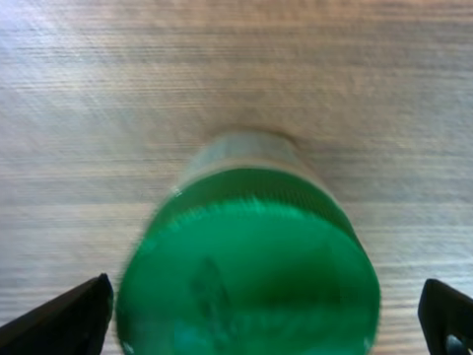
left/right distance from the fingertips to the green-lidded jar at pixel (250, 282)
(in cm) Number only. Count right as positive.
-0.3

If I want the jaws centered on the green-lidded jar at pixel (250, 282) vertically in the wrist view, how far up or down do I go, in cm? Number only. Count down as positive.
-1.9

